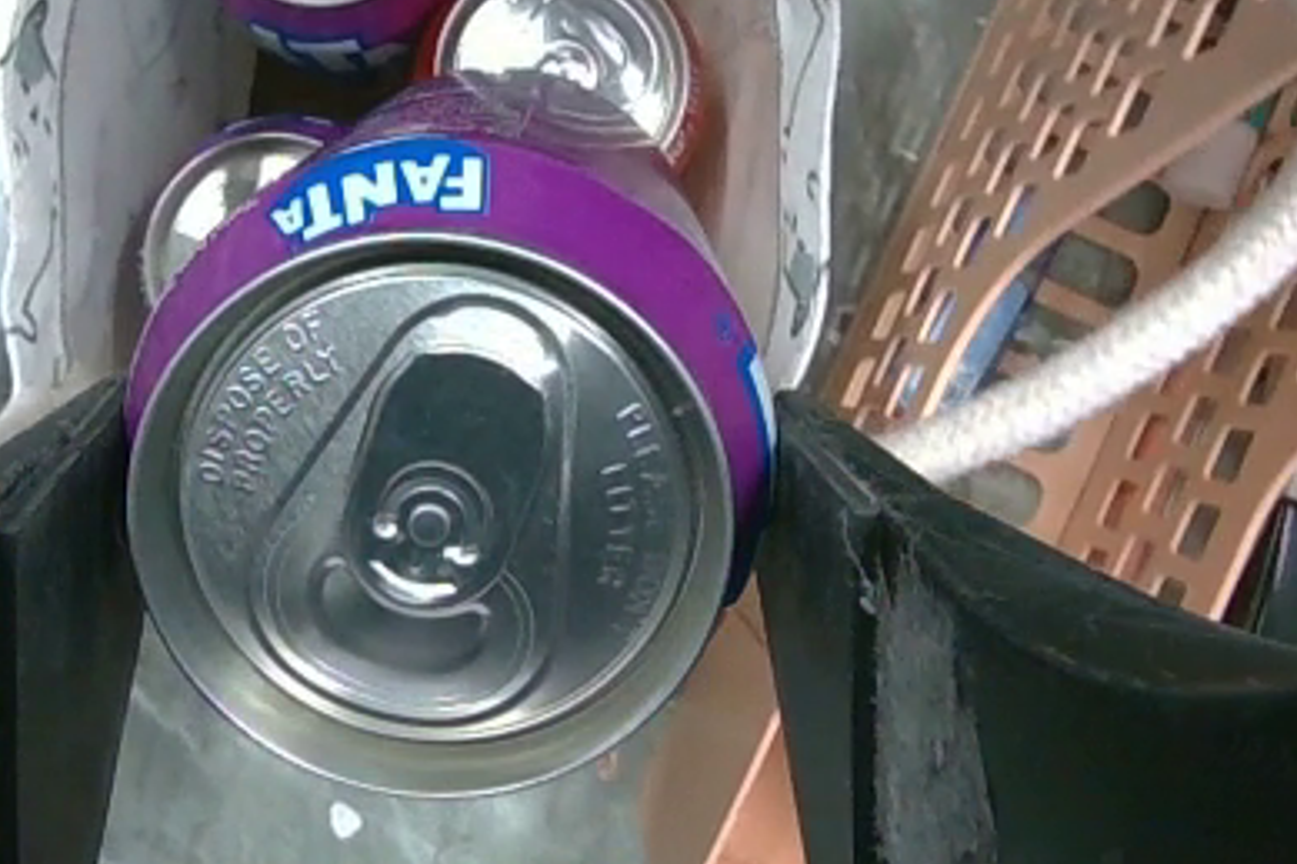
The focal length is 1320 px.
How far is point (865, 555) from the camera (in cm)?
10.4
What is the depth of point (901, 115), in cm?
39.3
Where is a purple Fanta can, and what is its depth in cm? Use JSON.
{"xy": [448, 401], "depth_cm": 11.5}
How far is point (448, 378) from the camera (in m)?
0.115
